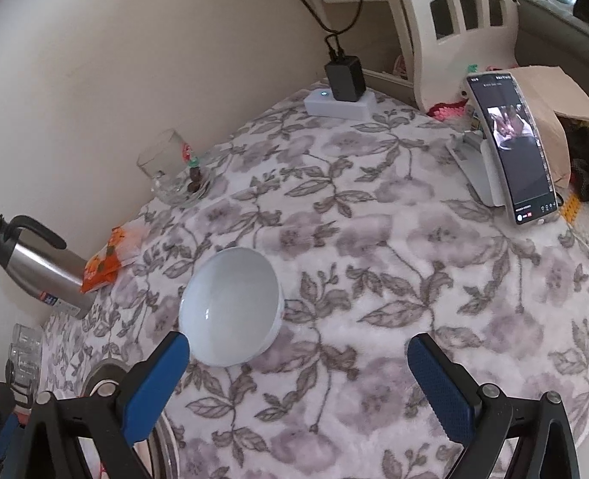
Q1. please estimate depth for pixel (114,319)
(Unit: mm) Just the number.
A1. 355

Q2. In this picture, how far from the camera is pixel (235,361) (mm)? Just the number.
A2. 207

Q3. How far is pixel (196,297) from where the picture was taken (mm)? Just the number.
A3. 256

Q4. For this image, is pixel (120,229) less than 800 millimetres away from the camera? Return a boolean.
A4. true

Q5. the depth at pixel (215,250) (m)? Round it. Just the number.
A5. 0.33

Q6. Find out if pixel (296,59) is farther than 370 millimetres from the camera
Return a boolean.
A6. true

